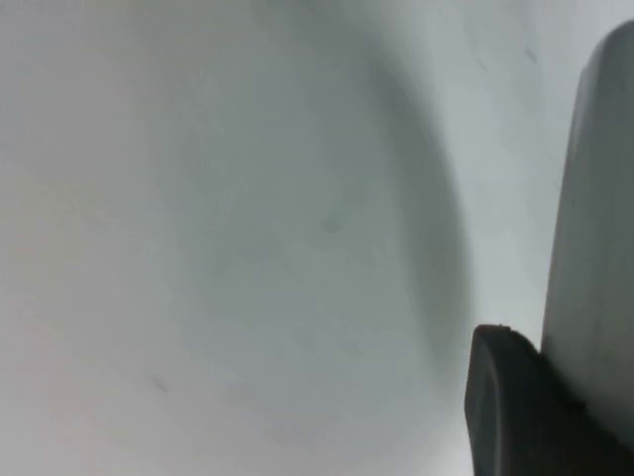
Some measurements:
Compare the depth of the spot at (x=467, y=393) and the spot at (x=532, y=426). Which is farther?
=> The spot at (x=467, y=393).
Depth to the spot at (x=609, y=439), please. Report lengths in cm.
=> Around 7.3 centimetres.
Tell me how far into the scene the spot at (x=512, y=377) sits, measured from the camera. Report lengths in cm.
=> Around 9.0 centimetres.
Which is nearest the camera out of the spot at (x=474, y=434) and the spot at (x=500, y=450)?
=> The spot at (x=500, y=450).
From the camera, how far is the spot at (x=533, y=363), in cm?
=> Around 9.5 centimetres.
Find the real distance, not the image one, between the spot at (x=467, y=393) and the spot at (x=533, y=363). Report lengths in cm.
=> Around 2.9 centimetres.
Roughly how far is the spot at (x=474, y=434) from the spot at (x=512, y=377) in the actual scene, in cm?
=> Around 2.8 centimetres.
